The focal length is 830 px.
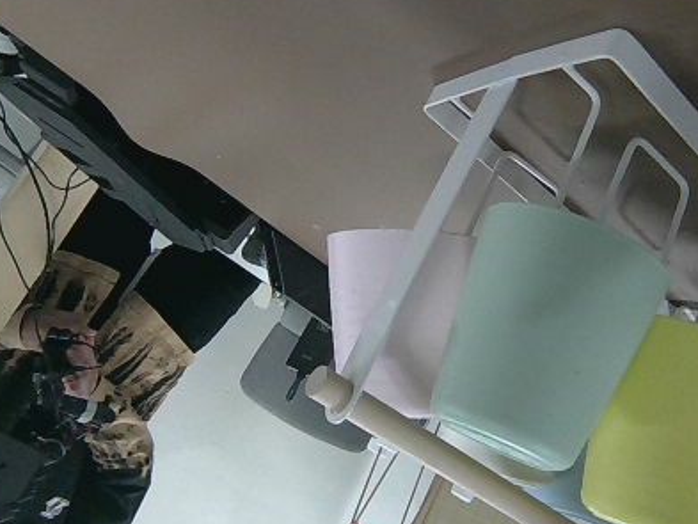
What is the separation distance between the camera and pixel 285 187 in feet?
2.24

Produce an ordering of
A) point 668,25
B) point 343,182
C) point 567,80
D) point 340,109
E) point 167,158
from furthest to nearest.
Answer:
1. point 167,158
2. point 343,182
3. point 340,109
4. point 567,80
5. point 668,25

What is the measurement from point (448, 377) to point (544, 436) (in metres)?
0.04

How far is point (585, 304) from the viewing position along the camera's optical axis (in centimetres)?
28.3

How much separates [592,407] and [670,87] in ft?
0.44

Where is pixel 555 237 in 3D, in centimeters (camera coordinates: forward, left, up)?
(28.8, -7.3, 0.9)

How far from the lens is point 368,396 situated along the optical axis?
1.064 ft

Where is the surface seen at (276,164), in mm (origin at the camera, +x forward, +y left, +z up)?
(644, 56, 76)

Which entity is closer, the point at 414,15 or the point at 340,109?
the point at 414,15

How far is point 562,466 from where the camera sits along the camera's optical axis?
0.961 ft

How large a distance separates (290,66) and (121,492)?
153.7cm

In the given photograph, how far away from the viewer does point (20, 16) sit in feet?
2.09

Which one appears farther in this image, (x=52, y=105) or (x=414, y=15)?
(x=52, y=105)

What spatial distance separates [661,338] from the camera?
31.8 cm

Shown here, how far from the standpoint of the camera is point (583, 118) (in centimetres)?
38.4

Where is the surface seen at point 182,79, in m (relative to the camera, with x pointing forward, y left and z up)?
(0.585, 0.116, 0.128)

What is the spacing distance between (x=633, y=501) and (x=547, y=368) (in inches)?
3.00

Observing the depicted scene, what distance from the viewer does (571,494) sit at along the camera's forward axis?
0.40 m

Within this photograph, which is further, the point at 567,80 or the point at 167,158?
the point at 167,158

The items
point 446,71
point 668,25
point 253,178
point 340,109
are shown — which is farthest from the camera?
point 253,178

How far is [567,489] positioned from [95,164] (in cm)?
58.0

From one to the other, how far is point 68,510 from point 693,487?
168.8 cm

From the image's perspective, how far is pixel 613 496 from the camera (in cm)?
31.8
